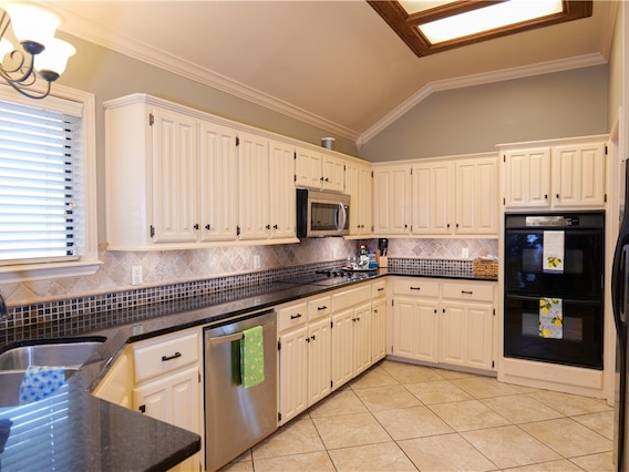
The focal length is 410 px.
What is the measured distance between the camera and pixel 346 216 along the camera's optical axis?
4.24 meters

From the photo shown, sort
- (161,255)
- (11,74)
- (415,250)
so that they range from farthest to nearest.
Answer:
(415,250) → (161,255) → (11,74)

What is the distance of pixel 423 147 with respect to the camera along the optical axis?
490cm

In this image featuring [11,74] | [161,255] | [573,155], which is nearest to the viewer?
[11,74]

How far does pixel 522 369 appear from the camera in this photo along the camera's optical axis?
3.86m

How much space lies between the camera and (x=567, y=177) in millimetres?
3686

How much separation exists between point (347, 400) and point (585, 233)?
8.44 feet

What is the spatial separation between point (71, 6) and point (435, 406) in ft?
12.4

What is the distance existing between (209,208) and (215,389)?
1.16 meters

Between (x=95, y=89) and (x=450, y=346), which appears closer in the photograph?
(x=95, y=89)

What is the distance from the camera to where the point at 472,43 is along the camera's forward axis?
12.4 ft

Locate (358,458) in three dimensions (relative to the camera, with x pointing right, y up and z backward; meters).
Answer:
(0.29, -1.46, -2.69)

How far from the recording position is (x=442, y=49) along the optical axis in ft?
12.7

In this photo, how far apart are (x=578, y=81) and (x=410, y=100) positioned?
5.68ft

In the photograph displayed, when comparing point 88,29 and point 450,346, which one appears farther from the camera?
point 450,346

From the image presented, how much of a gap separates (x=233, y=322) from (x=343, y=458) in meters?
1.17

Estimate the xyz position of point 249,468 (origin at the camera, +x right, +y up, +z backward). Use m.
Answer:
(-0.40, -1.46, -2.59)

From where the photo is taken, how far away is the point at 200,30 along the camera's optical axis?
2.79 metres

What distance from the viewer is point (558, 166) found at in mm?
3723

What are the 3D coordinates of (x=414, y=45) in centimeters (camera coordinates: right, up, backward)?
(94, 177, -381)

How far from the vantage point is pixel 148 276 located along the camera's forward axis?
279cm

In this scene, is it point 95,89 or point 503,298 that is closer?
point 95,89

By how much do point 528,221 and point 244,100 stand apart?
283 cm
